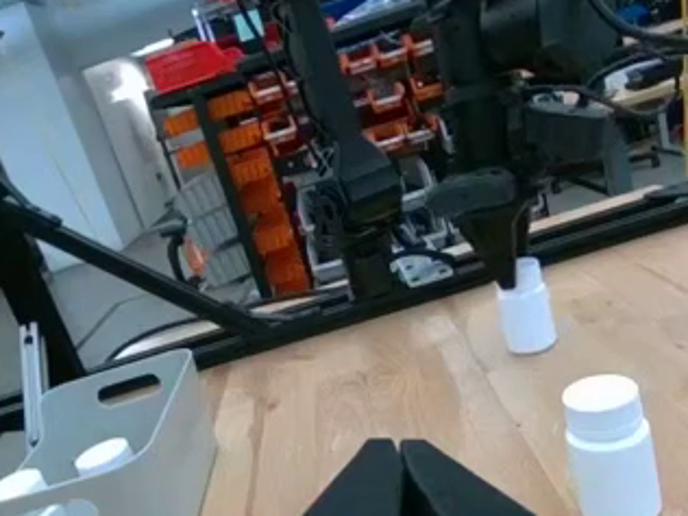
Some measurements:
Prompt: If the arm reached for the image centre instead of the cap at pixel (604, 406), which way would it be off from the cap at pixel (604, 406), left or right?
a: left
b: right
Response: a: left

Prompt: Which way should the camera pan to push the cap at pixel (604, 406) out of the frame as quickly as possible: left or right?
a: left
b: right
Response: a: left

